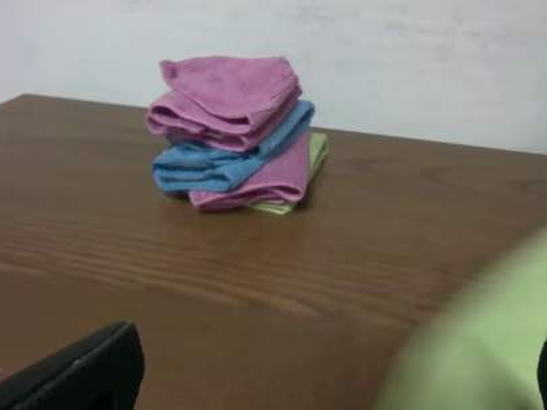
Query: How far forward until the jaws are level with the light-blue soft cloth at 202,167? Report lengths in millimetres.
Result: approximately 304 mm
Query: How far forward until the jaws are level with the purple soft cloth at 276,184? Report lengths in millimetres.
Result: approximately 299 mm
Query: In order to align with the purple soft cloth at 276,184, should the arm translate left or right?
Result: left
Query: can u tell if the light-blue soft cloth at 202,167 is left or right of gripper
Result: left
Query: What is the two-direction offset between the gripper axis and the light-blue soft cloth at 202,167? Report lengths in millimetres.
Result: left by 125 mm and down by 85 mm
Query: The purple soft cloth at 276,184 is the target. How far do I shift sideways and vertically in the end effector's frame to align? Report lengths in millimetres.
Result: left by 57 mm and down by 101 mm
